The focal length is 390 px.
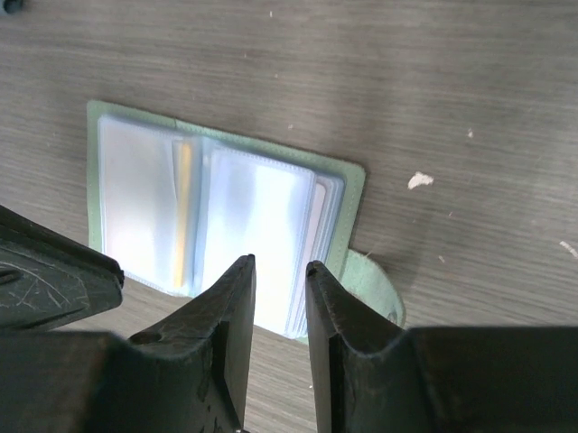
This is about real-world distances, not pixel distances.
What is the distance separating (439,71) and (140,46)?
146 millimetres

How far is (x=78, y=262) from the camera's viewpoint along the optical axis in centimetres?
14.0

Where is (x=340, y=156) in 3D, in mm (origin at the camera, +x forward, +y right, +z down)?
(180, 23, -28)

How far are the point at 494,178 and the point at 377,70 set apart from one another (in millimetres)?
65

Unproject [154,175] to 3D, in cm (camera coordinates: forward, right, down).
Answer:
(21.2, -7.3, -2.2)

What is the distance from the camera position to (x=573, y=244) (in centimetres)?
15.6

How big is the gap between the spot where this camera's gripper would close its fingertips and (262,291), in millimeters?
67

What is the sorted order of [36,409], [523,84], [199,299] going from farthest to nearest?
[523,84]
[199,299]
[36,409]

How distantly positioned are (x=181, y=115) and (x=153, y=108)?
1.8cm

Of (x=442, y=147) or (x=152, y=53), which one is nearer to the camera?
(x=442, y=147)

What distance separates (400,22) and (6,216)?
0.544ft

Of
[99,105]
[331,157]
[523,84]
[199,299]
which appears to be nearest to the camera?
[199,299]

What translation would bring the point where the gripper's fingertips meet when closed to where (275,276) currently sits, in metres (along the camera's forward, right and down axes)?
(0.057, -0.003, 0.012)

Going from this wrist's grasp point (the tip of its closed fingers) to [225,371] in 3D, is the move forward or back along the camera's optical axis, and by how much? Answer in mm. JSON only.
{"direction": "back", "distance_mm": 72}

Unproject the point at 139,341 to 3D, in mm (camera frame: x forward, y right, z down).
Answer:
(71, -27, 23)

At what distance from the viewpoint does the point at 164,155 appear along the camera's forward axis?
207 mm

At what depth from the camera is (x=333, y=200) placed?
7.32 inches

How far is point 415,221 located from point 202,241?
4.39 inches

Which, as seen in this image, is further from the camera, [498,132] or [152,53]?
[152,53]

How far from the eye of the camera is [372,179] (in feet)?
0.583

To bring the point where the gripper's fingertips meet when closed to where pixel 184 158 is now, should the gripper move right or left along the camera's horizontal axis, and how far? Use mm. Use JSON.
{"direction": "left", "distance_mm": 51}

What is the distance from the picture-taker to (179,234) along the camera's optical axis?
8.59 inches

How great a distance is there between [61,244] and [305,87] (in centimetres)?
11.9

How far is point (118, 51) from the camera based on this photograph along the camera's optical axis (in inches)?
8.11

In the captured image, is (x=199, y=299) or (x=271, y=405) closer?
(x=199, y=299)

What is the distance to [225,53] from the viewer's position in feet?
0.607

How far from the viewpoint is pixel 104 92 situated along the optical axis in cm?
21.7
